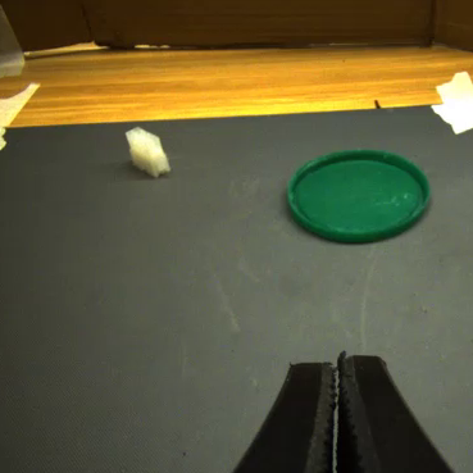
Q: Along whichever side is longest, how long is the white terminal located at 148,155? Reply in plain English.
A: 33 mm, roughly.
Q: In this picture, how far from the camera is the white terminal located at 148,155? Reply in plain English.
A: I'd estimate 454 mm.
